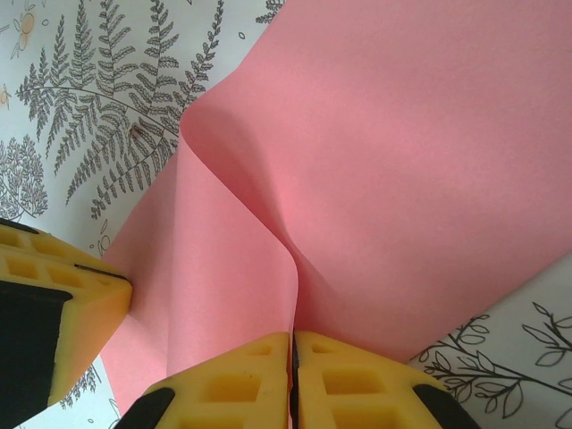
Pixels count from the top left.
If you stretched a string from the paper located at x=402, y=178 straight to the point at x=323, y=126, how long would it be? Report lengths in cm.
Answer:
It comes to 2.6 cm.
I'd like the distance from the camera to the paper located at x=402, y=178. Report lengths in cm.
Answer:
About 8.3 cm.
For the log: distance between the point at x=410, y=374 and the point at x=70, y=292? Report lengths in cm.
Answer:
Estimated: 9.2 cm.
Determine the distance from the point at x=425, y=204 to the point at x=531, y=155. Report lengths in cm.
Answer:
It comes to 2.3 cm.
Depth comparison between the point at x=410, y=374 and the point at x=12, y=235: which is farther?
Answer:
I'd go with the point at x=12, y=235.
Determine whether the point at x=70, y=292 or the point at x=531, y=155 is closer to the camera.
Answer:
The point at x=531, y=155 is nearer the lens.
